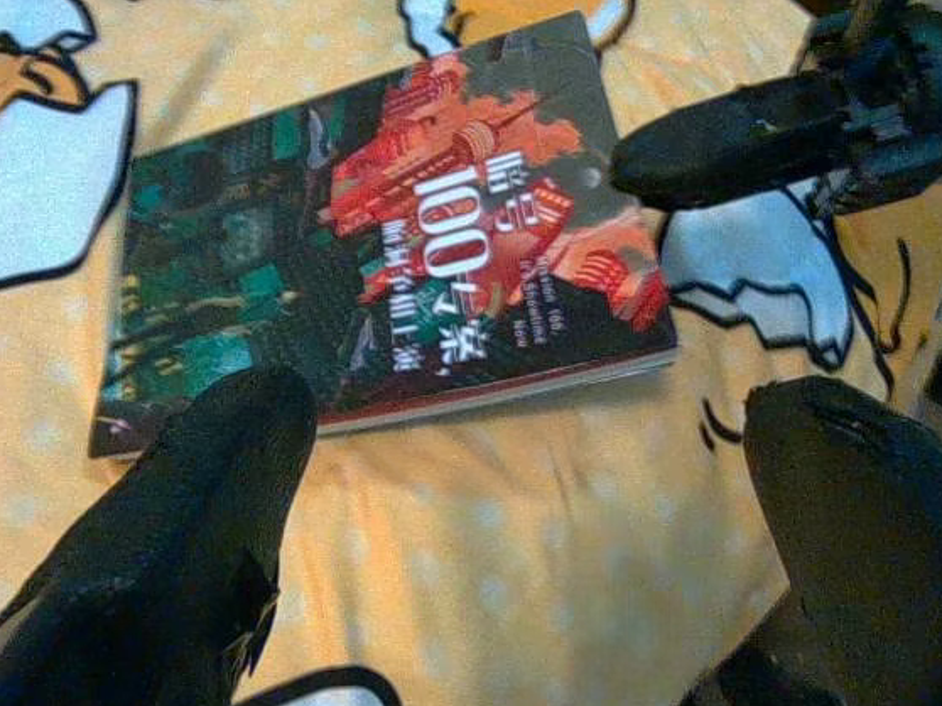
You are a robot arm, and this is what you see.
- true width of the book: 7.7 in
